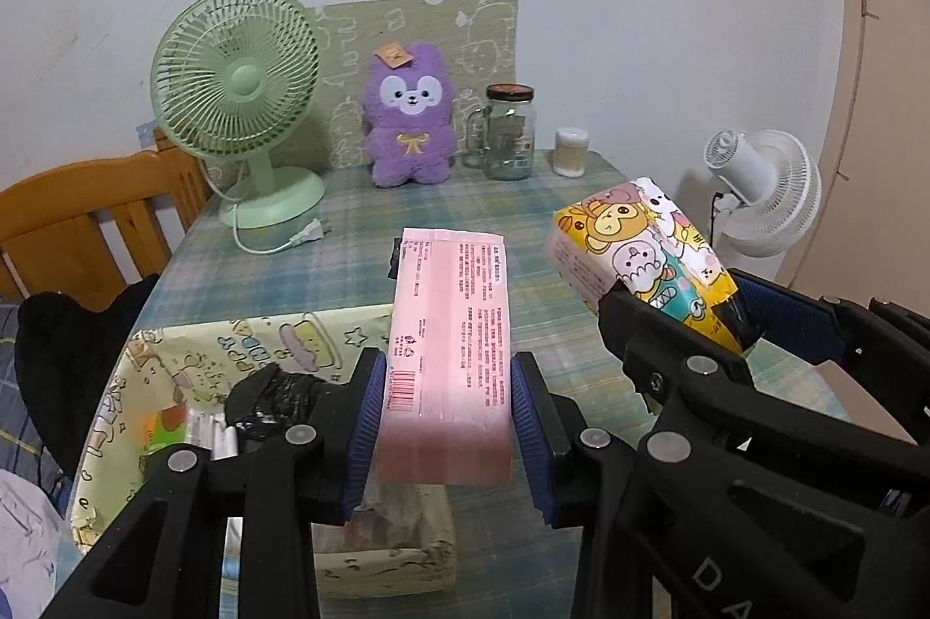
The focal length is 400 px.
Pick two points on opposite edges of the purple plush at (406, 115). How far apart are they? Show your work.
Actual size ≈ 13.9 cm
Opposite edges: (362, 118), (452, 112)
Size in the image = √((452 − 362)² + (118 − 112)²) = 90 px
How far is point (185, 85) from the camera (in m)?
0.352
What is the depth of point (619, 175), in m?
0.643
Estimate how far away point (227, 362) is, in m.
0.238
